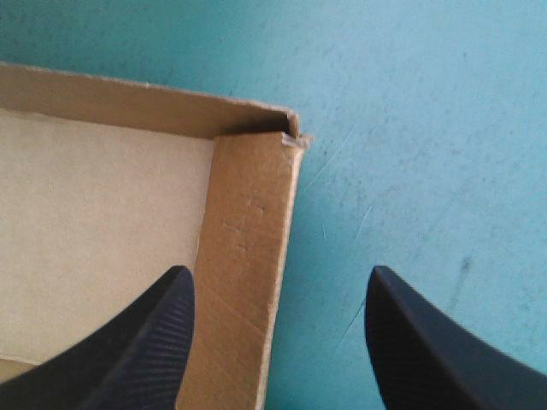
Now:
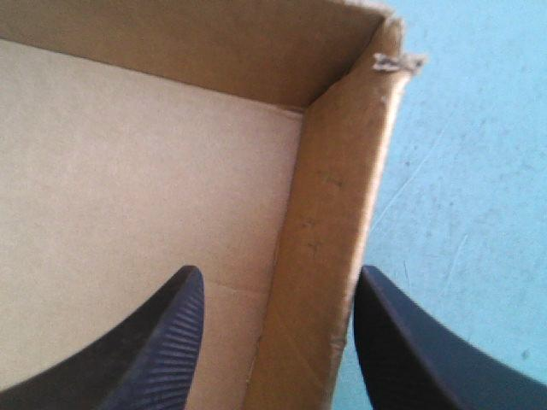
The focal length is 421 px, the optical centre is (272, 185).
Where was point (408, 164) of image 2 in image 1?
[325, 153]
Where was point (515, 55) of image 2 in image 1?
[414, 68]
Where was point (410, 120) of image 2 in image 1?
[329, 121]
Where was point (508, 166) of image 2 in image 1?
[407, 153]
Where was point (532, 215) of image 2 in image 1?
[425, 191]
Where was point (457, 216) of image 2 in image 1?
[365, 192]
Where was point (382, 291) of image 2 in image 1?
on the gripper
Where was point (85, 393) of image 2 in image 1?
on the gripper
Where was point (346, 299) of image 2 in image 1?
moved
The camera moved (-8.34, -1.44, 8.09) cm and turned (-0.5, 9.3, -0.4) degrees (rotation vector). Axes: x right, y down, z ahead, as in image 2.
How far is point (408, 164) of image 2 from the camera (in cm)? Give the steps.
Same point in image 1: (325, 153)
Lens distortion: small
Corrected for the turn = (325, 153) rotated by (0.5, -9.3, 0.4) degrees = (257, 150)
Disparity in x = 257 - 408 = -151 px
Pixels from centre = 257 - 272 = -15 px
Depth = (focal length · move right - pixels from centre · move ahead) / disparity = (421 · (-8.34) - (-15) · 8.09) / (-151) = (-3511.14 - (-121.35)) / (-151) = -3389.79 / (-151) = 22.4 cm
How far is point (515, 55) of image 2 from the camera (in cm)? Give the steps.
Same point in image 1: (414, 68)
Lens distortion: small
Corrected for the turn = (414, 68) rotated by (0.5, -9.3, 0.4) degrees = (342, 70)
Disparity in x = 342 - 515 = -173 px
Pixels from centre = 342 - 272 = 70 px
Depth = (focal length · move right - pixels from centre · move ahead) / disparity = (421 · (-8.34) - 70 · 8.09) / (-173) = (-3511.14 - 566.3) / (-173) = -4077.44 / (-173) = 23.6 cm
